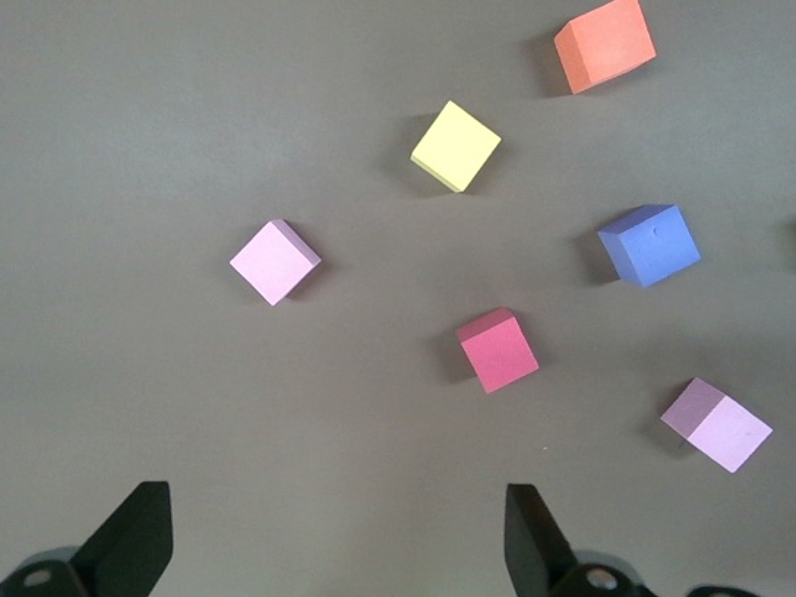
**Question:** How close are the fingertips to the pink block at (275, 259), distance-wise in cm? Digits only.
**Answer:** 42.3

**Question:** How close are the fingertips to the yellow block at (458, 142), distance-wise in cm? Digits only.
**Answer:** 43.3

